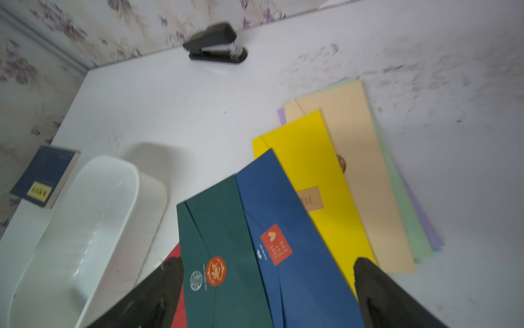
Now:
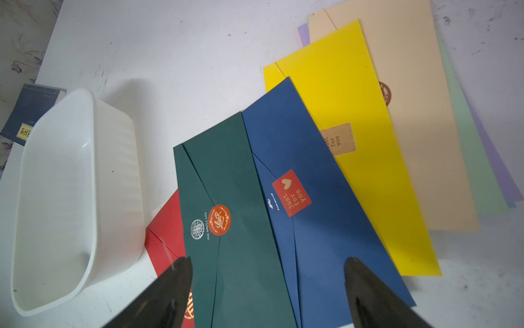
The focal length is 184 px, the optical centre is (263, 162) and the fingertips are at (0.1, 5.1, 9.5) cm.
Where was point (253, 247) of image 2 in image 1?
[245, 295]
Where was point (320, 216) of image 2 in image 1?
[300, 263]
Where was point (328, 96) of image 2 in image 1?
[301, 164]
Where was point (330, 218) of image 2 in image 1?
[308, 265]
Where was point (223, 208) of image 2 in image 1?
[220, 259]
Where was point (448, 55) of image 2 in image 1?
[382, 135]
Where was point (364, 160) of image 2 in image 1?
[331, 215]
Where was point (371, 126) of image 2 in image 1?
[333, 188]
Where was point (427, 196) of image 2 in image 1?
[379, 244]
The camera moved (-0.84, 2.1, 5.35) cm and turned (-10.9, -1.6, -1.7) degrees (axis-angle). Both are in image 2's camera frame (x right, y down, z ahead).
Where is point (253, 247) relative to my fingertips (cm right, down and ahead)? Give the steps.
Same point in image 1: (245, 295)
Lens distortion: small
With the camera's turn undone = (245, 295) rotated by (10.9, 1.6, 1.7) degrees = (249, 247)
Parallax in x = 249 − 253 = -4 px, too small to triangulate
Depth ≈ 19.0 cm
Right of the camera ≈ -1.1 cm
Down from the camera ≈ 8.2 cm
Offset = (right, down, depth) − fingertips = (-1.1, 8.2, 19.0) − (0.1, 5.1, 9.5) = (-1.2, 3.1, 9.5) cm
Would closing now pinch that exact spot? no
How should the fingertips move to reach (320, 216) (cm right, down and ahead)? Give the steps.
Same point in image 1: (300, 263)
Lens distortion: small
With the camera's turn undone = (300, 263) rotated by (10.9, 1.6, 1.7) degrees = (300, 223)
Parallax in x = 300 − 320 = -20 px
Pixels from centre = 300 − 263 = 37 px
Depth = (focal length × move right − pixels from centre × move ahead) / parallax = (184 × (-0.84) − 37 × 5.35) / (-20) = (-154.56 − 197.95) / (-20) = -352.51 / (-20) = 17.6 cm
Right of the camera ≈ 5.5 cm
Down from the camera ≈ 4.7 cm
Offset = (right, down, depth) − fingertips = (5.5, 4.7, 17.6) − (0.1, 5.1, 9.5) = (5.4, -0.4, 8.1) cm
Would closing now pinch that exact spot? no
